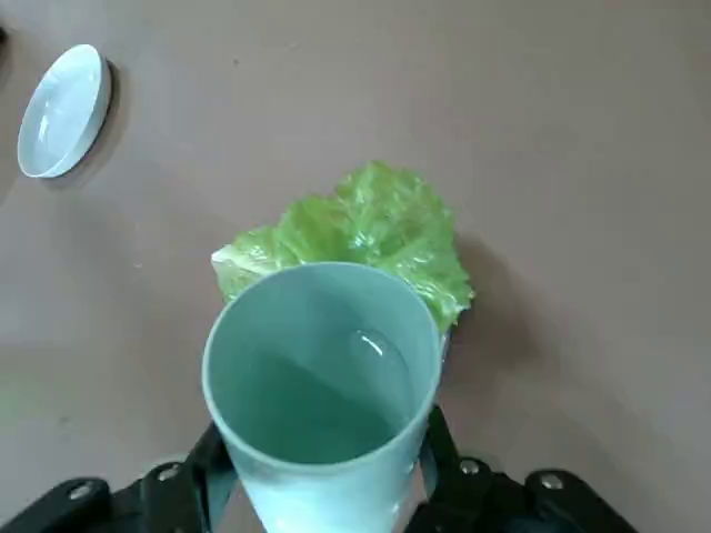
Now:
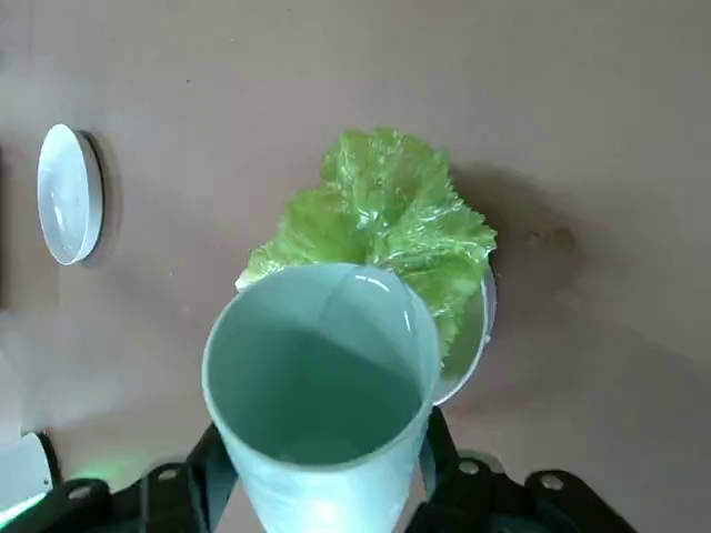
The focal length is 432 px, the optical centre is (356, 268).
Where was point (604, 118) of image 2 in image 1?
[586, 239]
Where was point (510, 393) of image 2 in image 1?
hidden
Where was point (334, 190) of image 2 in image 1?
[342, 207]
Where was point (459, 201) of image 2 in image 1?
[453, 255]
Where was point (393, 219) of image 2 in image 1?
[389, 250]
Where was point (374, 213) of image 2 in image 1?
[371, 240]
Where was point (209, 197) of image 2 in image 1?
[211, 170]
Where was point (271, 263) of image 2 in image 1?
[256, 248]
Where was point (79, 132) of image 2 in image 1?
[105, 59]
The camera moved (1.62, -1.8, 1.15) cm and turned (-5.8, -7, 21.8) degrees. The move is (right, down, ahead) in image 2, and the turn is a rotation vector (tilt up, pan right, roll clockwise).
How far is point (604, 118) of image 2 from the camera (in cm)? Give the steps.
In image 1: (586, 239)
Lens distortion: small
With the camera's turn undone = (586, 239) rotated by (5.8, 7, -21.8) degrees = (624, 89)
Parallax in y = 89 − 118 = -29 px
Pixels from centre = 89 − 268 = -179 px
Depth = (focal length × move down − pixels from centre × move ahead) / parallax = (432 × (-1.8) − (-179) × 1.15) / (-29) = (-777.6 − (-205.85)) / (-29) = -571.75 / (-29) = 19.7 cm
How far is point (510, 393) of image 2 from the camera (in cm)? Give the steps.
In image 1: hidden, so can't triangulate
Estimated depth ≈ 24.3 cm
